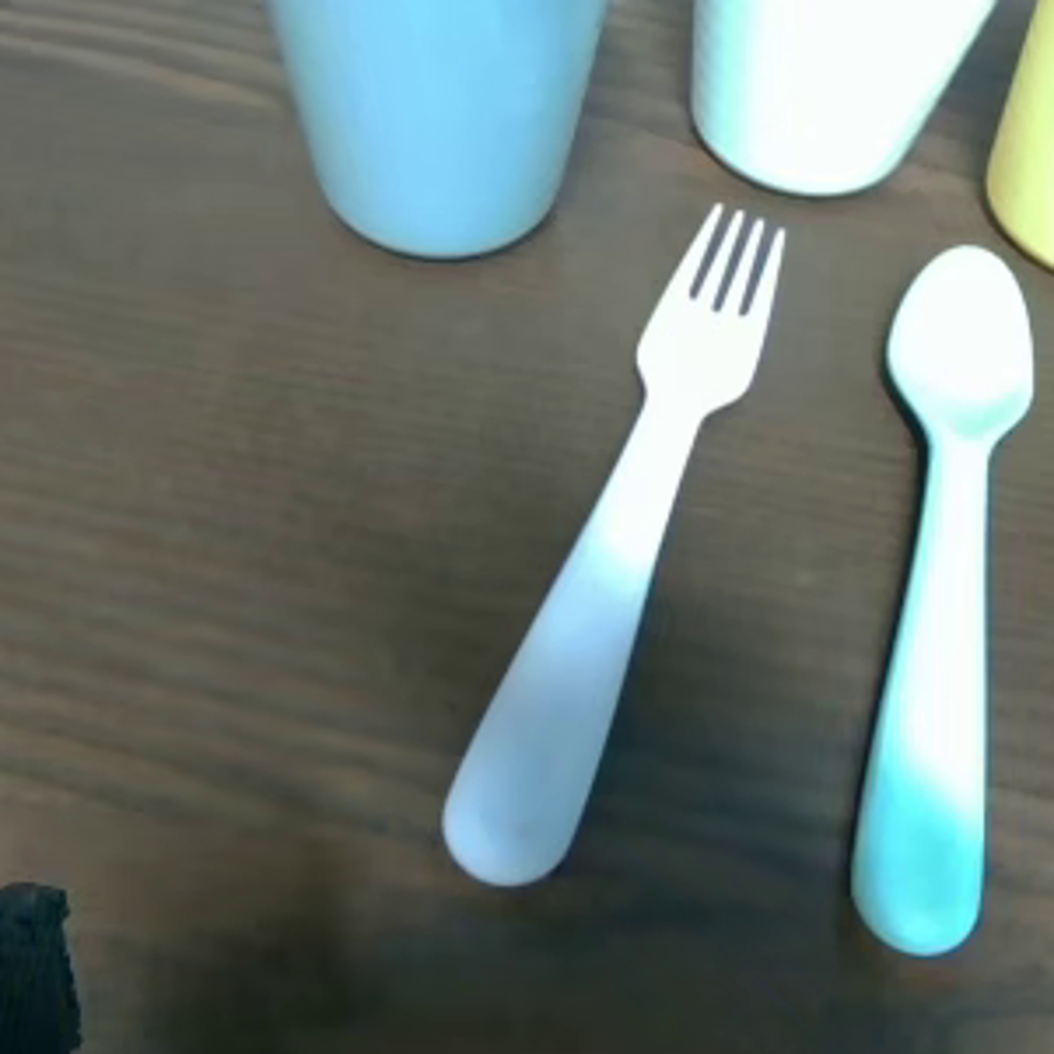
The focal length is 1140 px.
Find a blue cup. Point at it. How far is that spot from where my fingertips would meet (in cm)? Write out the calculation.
Where the fingertips would meet: at (588, 951), depth ≈ 9.5 cm
Blue cup: at (432, 22), depth ≈ 19.9 cm
Forward = object depth - fingertip depth = 19.9 - 9.5 = 10.4 cm
Right of the fingertips ≈ -2.8 cm
Down from the fingertips ≈ -12.6 cm
Total distance = √(forward² + right² + down²) = √(10.4² + (-2.8)² + (-12.6)²) = 16.6 cm
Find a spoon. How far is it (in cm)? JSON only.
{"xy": [961, 351], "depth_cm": 25.3}
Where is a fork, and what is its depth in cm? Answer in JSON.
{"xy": [516, 796], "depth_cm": 19.4}
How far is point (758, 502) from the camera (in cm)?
23.6
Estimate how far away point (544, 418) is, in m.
0.242
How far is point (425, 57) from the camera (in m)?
0.206
